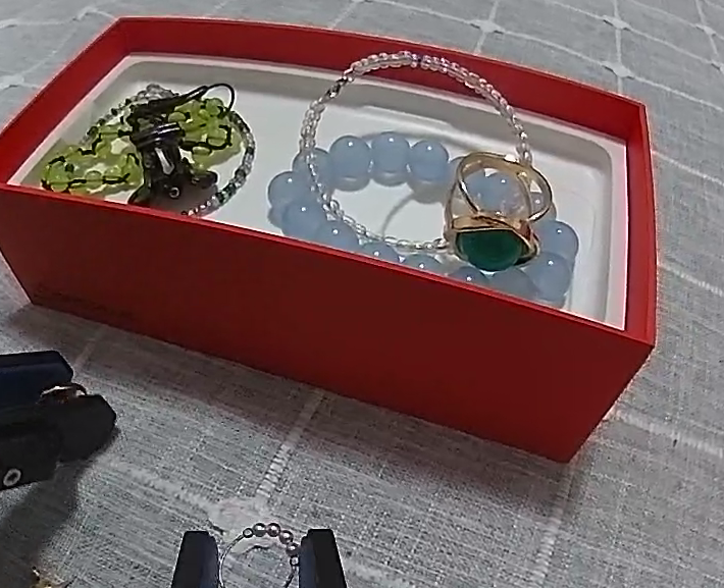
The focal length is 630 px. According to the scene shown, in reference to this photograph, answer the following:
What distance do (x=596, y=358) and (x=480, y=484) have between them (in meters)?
0.054

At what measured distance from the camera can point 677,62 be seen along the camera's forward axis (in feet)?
1.162

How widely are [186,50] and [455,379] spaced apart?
16.2cm

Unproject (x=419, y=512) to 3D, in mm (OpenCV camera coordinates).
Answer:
(17, 59, 163)

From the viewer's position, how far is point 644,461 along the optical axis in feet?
0.575

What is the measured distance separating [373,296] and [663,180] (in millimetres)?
194

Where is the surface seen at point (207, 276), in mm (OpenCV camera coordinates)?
(-40, -5, 160)

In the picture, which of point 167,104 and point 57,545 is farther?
point 167,104

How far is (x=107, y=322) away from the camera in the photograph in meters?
0.196

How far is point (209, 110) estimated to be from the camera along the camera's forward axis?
0.205 m

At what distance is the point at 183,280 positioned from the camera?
0.165 meters

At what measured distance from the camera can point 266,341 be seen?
6.92 inches

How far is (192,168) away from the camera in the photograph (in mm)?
186

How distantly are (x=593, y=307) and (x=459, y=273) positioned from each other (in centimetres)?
3.8

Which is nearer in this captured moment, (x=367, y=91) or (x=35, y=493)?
(x=35, y=493)

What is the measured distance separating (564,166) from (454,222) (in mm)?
60

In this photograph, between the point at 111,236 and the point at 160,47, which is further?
the point at 160,47

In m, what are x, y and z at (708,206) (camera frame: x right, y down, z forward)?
(0.164, -0.046, 0.260)

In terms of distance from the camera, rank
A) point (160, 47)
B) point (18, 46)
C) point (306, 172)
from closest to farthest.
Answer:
point (306, 172), point (160, 47), point (18, 46)

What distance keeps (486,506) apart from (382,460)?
0.033 meters

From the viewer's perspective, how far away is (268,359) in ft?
0.603

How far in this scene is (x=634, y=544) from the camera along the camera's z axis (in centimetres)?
15.7

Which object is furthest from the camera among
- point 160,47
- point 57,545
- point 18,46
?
point 18,46
